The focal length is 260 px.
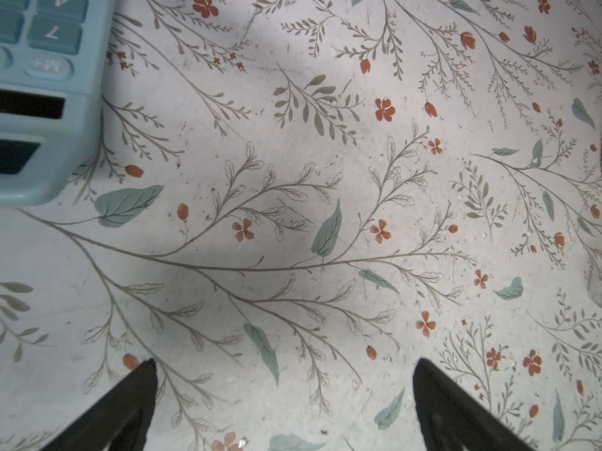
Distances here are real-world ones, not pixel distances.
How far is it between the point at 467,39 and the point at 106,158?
0.27 meters

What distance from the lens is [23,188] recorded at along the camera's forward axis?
0.261ft

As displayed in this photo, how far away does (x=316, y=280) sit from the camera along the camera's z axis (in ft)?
0.50

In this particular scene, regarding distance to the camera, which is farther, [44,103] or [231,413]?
[231,413]

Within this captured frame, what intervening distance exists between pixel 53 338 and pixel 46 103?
95mm

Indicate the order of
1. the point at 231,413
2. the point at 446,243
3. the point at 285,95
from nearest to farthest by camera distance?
the point at 231,413 < the point at 285,95 < the point at 446,243

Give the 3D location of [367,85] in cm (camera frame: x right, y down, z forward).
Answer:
(4.4, -9.0, 18.1)

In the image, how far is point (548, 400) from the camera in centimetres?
19.4

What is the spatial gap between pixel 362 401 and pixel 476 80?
235 mm

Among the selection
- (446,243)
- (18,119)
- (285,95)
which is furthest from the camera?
(446,243)

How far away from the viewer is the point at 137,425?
7.9 centimetres

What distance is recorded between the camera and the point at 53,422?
10.5 centimetres

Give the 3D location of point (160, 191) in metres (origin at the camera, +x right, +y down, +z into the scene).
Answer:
(-0.074, -0.016, 0.131)

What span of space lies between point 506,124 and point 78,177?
29.4 centimetres

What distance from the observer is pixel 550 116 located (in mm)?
237

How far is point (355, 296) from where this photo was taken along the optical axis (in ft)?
0.52

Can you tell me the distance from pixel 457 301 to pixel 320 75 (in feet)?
0.55

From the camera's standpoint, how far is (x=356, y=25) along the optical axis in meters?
0.18

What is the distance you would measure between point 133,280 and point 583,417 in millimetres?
317

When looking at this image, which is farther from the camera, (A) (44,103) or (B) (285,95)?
(B) (285,95)

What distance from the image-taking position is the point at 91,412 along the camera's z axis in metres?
0.07

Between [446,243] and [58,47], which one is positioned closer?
[58,47]

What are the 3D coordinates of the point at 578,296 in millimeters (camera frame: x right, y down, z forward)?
(216, 52, 217)
